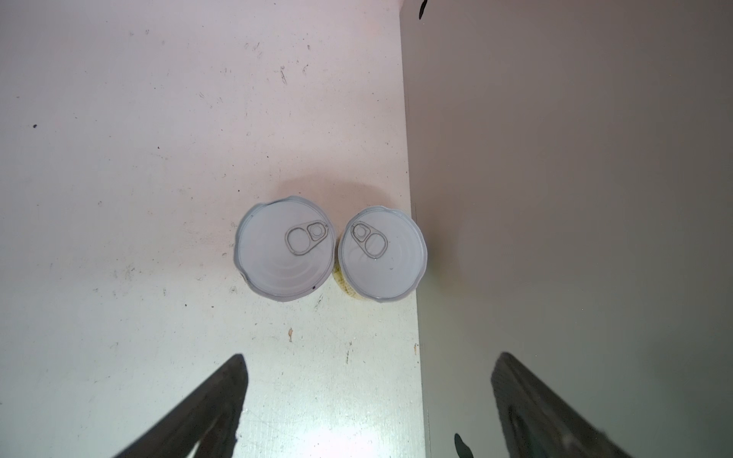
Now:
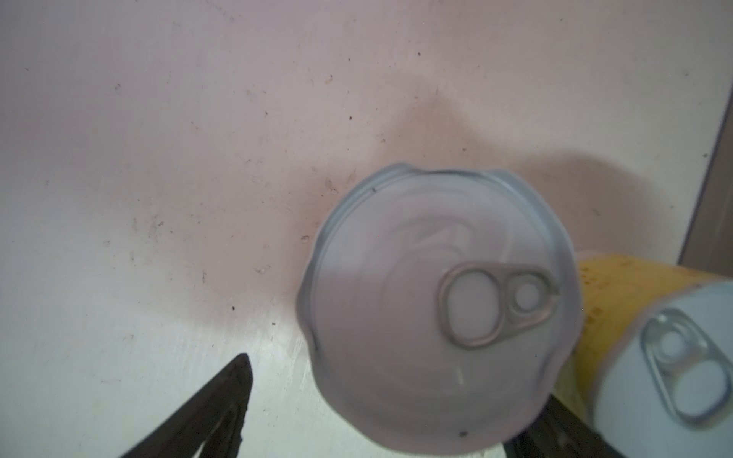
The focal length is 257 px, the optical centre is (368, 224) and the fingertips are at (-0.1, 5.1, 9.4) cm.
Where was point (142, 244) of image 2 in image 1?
[121, 284]
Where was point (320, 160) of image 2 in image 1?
[225, 214]
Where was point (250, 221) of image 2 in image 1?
[190, 253]
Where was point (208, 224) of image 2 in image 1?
[164, 261]
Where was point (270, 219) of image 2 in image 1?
[201, 250]
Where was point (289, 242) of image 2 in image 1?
[215, 258]
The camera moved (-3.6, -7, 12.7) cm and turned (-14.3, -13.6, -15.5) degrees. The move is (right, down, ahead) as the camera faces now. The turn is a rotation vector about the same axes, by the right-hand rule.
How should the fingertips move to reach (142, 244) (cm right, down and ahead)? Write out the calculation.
Same point in image 1: (121, 284)
Lens distortion: small
With the camera's turn undone = (121, 284) rotated by (14.3, 13.6, 15.5) degrees = (219, 165)
Shift in y = 165 - 244 = -79 px
Pixels from centre = 165 - 224 = -59 px
Depth = (focal length * move down - pixels from centre * move ahead) / shift = (257 * (-7) - (-59) * 12.7) / (-79) = (-1799 - (-749.3)) / (-79) = -1049.7 / (-79) = 13.3 cm
Right of the camera = (x - centre x) * depth / focal length = (142 - 368) * 13.3 / 257 = -11.7 cm
Down from the camera = (y - centre y) * depth / focal length = (244 - 224) * 13.3 / 257 = 1.0 cm
From the fingertips = (right, down, depth) - fingertips = (-11.7, 1.0, 13.3) - (-0.1, 5.1, 9.4) = (-11.6, -4.1, 3.9) cm
If I closed now, would that point be between the fingertips? no
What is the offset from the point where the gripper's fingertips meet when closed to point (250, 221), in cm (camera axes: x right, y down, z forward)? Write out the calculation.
Same point in image 1: (190, 253)
Lens distortion: small, but non-square pixels can throw off triangulation
Estimated depth ~ 12.5 cm
Right of the camera = (x - centre x) * depth / focal length = (250 - 368) * 12.5 / 257 = -5.7 cm
Down from the camera = (y - centre y) * depth / focal length = (221 - 224) * 12.5 / 257 = -0.1 cm
From the fingertips = (right, down, depth) - fingertips = (-5.7, -0.1, 12.5) - (-0.1, 5.1, 9.4) = (-5.6, -5.2, 3.1) cm
If I closed now, would that point be between the fingertips? no
